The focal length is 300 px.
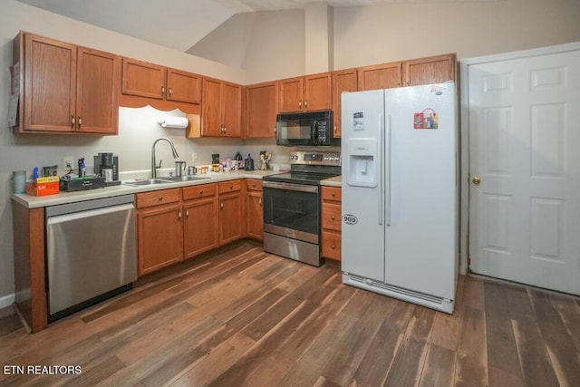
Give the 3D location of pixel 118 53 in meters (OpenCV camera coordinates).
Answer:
(-1.68, -1.37, 2.97)

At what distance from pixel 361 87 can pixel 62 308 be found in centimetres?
327

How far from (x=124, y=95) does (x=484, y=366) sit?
3.42 m

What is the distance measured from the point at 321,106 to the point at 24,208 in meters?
2.84

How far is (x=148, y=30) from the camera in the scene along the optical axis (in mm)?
3240

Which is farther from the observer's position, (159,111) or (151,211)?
(159,111)

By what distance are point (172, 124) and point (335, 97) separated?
1868 millimetres

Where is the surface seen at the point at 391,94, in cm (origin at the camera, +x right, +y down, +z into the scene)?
(81, -79, 242)

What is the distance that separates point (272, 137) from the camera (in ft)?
13.1

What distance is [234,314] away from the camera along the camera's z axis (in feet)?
7.47

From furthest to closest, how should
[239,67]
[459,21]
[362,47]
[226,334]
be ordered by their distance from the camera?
[239,67]
[362,47]
[459,21]
[226,334]

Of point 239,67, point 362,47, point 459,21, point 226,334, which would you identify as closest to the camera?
point 226,334

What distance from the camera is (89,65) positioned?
100 inches

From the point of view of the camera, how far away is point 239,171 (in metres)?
4.14

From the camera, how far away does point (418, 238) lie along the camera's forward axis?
238 centimetres

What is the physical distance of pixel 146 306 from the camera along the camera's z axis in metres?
2.38

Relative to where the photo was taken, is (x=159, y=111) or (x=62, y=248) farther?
(x=159, y=111)

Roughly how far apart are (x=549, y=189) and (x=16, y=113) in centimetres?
423

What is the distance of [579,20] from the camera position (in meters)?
2.46

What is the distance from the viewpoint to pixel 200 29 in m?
3.78

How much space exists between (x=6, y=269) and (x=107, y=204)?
0.96 m

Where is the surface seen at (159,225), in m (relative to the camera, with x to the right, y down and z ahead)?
(-1.21, 0.29, 2.80)

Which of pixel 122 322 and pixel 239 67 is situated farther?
pixel 239 67
